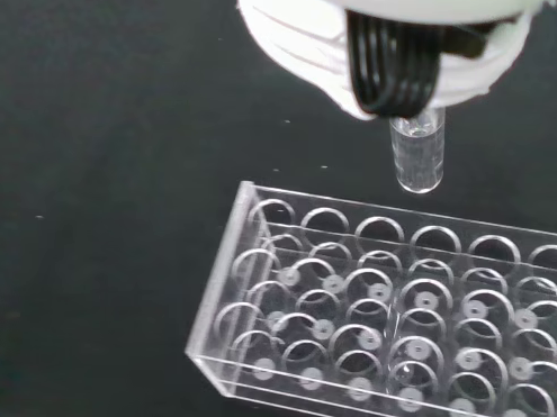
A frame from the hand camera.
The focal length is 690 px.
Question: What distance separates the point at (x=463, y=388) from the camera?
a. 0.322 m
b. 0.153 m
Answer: a

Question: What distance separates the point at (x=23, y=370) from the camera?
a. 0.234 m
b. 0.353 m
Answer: b

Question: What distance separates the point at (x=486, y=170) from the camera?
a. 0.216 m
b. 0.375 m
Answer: b

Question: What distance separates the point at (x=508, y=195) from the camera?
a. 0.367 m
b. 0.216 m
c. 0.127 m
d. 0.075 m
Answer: a

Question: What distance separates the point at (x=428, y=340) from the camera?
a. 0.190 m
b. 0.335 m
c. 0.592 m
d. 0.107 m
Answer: b

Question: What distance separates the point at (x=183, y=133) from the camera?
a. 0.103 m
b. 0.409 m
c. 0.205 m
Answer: b

